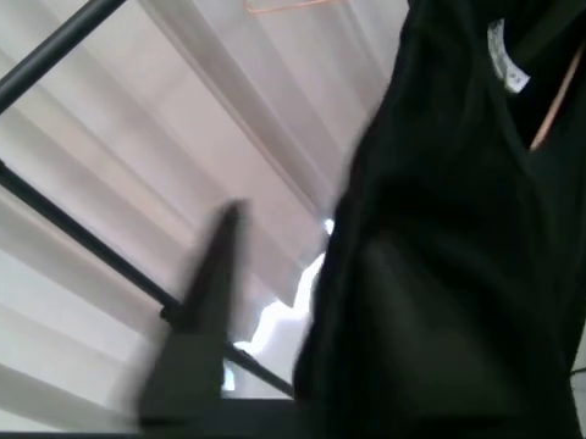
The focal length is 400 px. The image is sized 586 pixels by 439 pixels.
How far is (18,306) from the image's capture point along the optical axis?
2.875 ft

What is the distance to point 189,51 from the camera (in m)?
0.928

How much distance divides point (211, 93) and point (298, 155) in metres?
0.342

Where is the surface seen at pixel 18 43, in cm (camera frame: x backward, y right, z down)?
(-72.4, -53.5, -34.5)

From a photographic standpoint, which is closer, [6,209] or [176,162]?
[6,209]

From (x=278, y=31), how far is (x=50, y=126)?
24.24 inches

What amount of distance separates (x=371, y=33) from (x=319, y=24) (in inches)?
7.54

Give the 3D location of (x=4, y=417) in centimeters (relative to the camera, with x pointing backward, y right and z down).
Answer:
(-94.8, -74.3, 51.2)

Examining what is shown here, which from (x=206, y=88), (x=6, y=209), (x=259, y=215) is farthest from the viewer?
(x=259, y=215)

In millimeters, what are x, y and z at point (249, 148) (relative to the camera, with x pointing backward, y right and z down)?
(-1122, -127, -203)

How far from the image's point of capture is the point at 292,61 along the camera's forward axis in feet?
3.612

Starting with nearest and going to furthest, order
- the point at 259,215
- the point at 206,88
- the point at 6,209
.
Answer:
the point at 6,209, the point at 206,88, the point at 259,215

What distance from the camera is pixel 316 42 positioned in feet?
3.687

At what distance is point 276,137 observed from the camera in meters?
1.162

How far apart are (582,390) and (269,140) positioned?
35.04 inches

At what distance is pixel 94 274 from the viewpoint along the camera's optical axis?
0.979 metres

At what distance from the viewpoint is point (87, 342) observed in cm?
100.7

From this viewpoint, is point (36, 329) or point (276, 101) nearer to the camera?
point (36, 329)

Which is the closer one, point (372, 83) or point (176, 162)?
point (176, 162)

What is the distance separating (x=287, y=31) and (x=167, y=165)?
0.481 m

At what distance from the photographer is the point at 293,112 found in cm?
116.4

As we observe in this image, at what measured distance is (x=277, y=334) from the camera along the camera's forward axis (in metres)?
1.370

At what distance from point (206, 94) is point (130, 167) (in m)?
0.268
